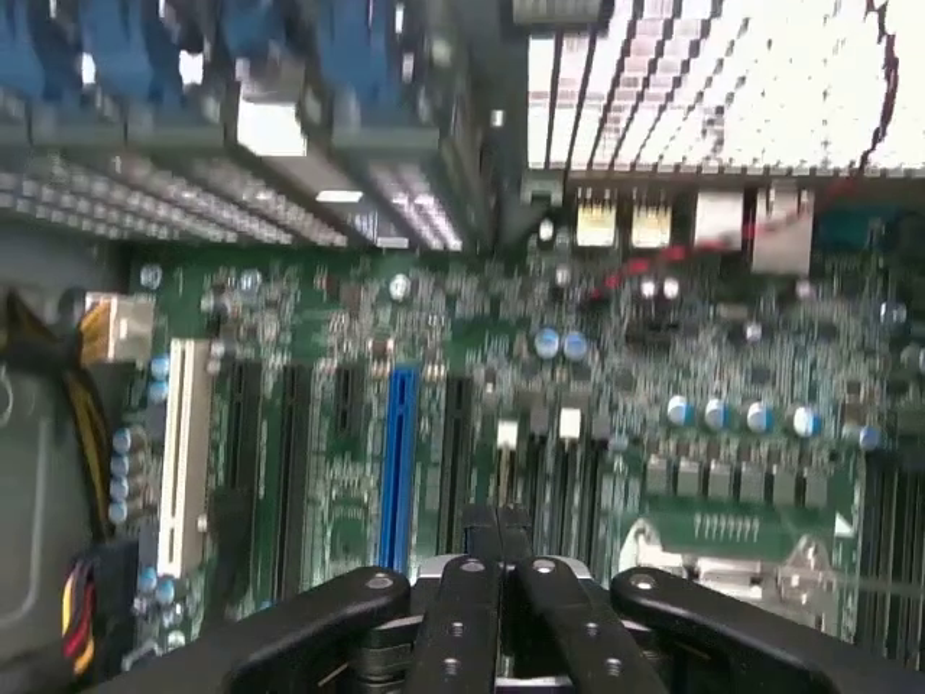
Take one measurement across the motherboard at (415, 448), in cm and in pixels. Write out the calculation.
True size ≈ 28.1 cm
Edges: (118, 452), (907, 442)
Apparent size = √((907 - 118)² + (452 - 442)²) = 789 px
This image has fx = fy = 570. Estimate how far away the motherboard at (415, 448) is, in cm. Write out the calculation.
Distance from the camera = focal length × true size / apparent size = 570 × 28.1 / 789 = 20.3 cm
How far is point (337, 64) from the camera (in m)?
0.091
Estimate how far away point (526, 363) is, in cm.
20.7
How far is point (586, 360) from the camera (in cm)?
20.5
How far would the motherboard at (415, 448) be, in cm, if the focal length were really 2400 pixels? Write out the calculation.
Distance from the camera = focal length × true size / apparent size = 2400 × 28.1 / 789 = 85.5 cm
